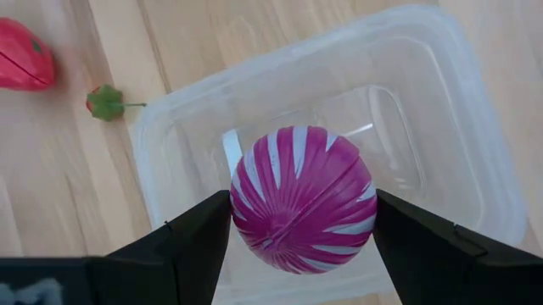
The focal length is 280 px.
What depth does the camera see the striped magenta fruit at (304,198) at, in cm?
about 8.6 centimetres
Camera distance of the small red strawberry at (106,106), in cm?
about 20.5 centimetres
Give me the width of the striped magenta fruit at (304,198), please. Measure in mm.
about 50 millimetres
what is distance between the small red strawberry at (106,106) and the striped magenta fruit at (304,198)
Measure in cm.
about 18.6 centimetres
